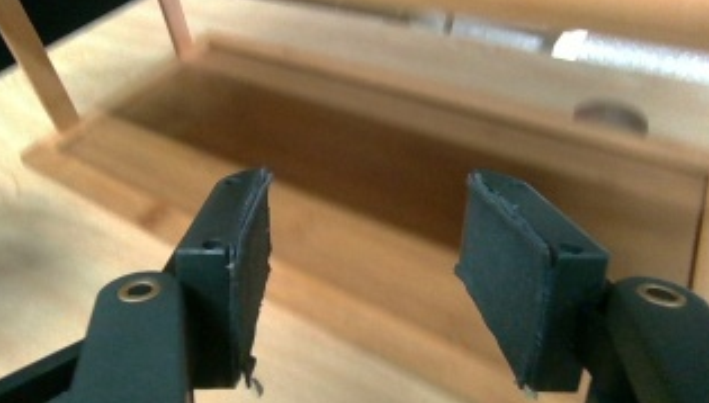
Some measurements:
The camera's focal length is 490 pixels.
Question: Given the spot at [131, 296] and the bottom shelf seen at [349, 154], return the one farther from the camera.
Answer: bottom shelf seen at [349, 154]

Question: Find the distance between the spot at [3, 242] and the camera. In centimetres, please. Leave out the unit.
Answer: 31.9

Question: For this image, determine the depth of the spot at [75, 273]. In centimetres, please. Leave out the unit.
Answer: 29.6

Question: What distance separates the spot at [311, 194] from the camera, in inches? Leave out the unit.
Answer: 13.0

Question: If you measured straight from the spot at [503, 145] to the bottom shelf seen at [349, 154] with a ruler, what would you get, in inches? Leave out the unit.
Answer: 4.3

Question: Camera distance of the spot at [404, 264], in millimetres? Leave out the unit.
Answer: 285

